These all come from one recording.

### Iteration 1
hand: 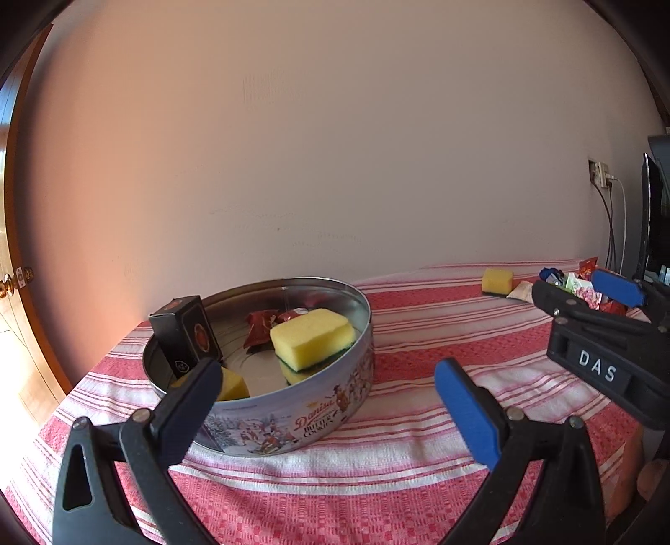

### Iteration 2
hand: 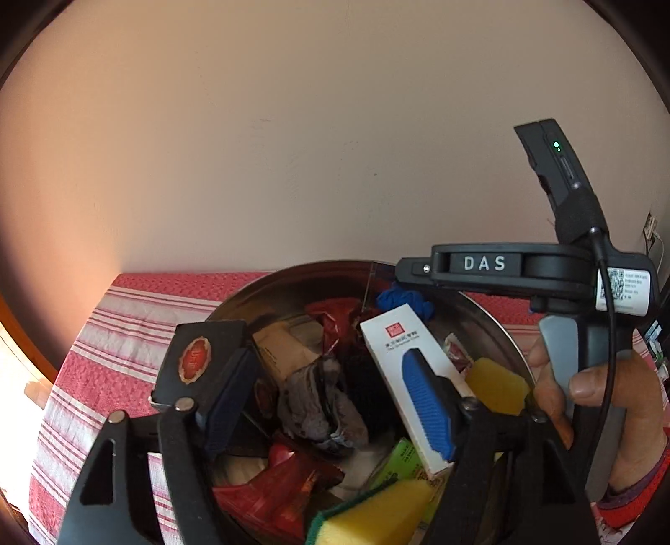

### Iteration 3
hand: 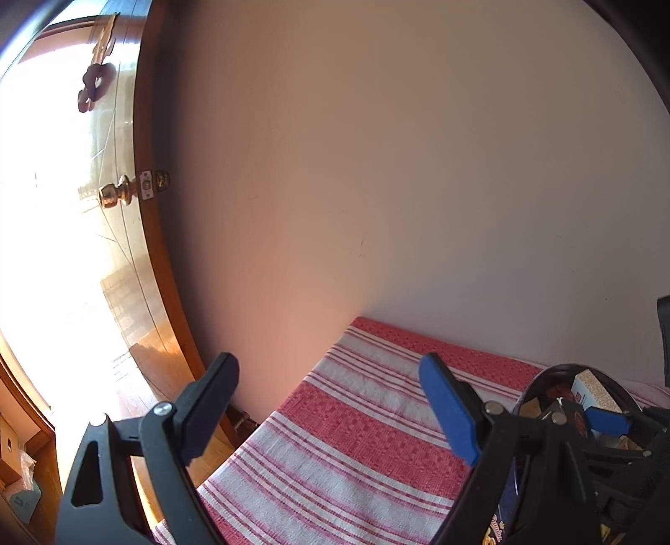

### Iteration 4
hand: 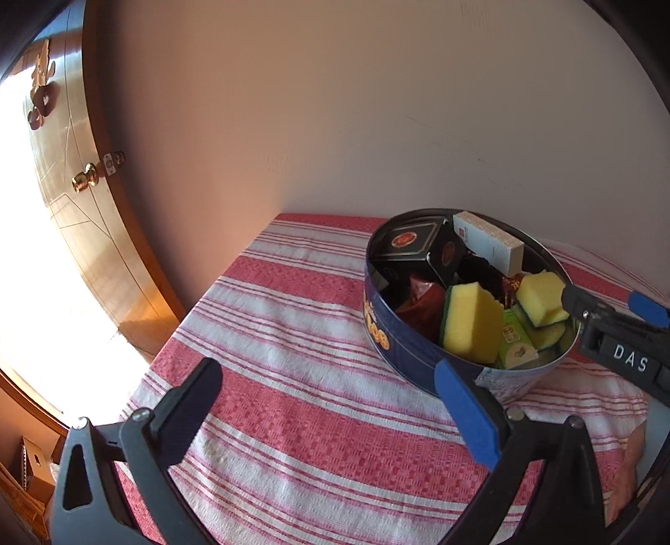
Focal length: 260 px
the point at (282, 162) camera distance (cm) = 43.1
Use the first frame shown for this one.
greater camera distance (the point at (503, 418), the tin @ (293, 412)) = tin @ (293, 412)
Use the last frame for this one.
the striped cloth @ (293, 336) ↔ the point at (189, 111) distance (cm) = 49.3
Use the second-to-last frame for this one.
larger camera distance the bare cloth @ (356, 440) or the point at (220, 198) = point at (220, 198)
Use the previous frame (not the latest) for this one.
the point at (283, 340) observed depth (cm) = 51.6
